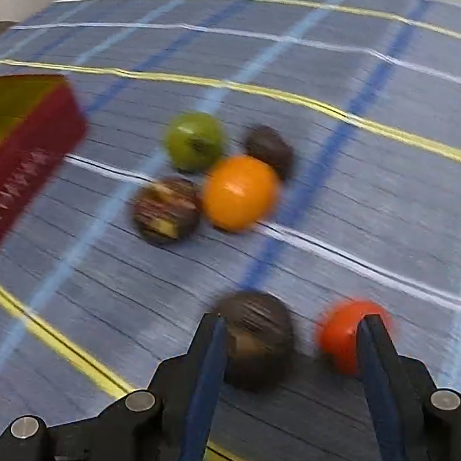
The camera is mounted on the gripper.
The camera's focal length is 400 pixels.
> Horizontally in the camera view, the space between the small red fruit at (345, 334) and the green fruit at (194, 140) lies on which side of the green fruit at (194, 140), left or right?
(A) right
(B) left
A
> After rotating the image 360 degrees, does the green fruit at (194, 140) appear to the left of the small red fruit at (345, 334)?
(A) no
(B) yes
B
